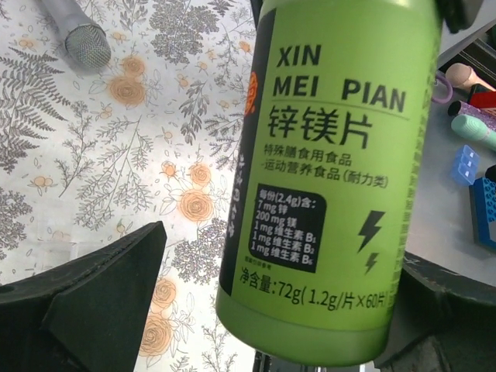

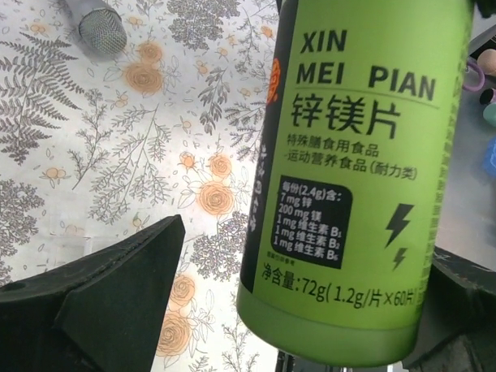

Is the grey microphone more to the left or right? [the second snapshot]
left
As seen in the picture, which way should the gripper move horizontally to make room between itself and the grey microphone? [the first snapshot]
right
